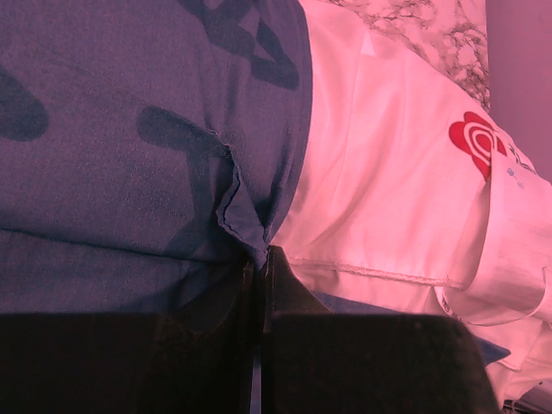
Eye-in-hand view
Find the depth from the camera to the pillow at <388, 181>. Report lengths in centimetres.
15.9

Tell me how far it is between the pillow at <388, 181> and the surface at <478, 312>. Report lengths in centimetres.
8.7

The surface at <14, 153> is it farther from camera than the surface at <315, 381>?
yes

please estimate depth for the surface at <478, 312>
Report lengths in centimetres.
17.5

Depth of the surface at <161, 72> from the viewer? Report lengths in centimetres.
10.3

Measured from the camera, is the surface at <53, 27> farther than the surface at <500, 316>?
no

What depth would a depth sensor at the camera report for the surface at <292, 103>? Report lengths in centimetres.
13.2

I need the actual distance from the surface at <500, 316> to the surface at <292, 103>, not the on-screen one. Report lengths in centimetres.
15.6

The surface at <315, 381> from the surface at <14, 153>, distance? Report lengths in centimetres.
8.8

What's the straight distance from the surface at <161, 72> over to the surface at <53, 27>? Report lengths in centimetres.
2.8

